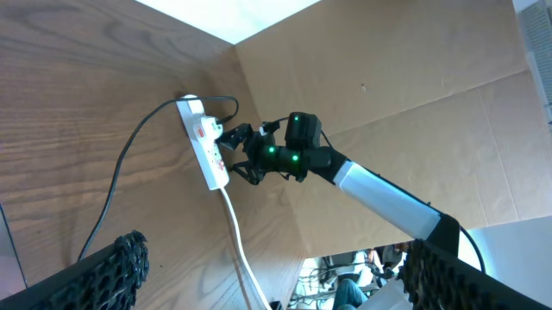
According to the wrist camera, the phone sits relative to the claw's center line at fifteen centimetres down.
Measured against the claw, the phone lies left.
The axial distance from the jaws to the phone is eleven centimetres.
